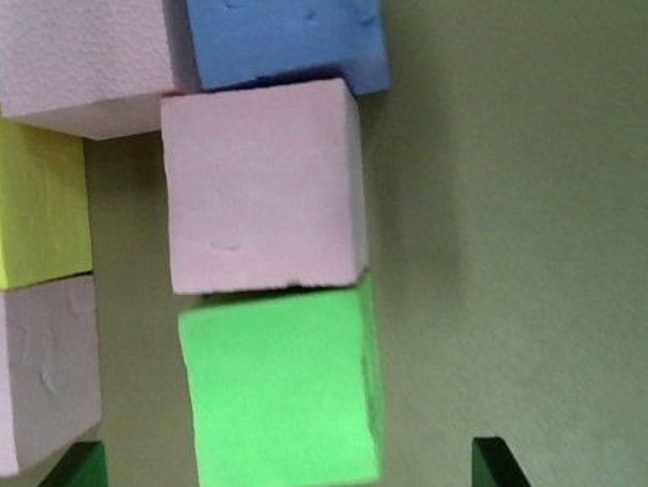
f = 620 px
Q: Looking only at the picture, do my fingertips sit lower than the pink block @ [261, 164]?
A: Yes.
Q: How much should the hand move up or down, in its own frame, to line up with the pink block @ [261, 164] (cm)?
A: Go 7.4cm up.
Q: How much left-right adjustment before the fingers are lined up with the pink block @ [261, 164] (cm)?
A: 1.1cm to the left, roughly.
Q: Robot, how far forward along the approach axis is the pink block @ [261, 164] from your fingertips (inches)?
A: 1.6in ahead.
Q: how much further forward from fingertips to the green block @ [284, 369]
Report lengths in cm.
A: Close to 3.2cm.
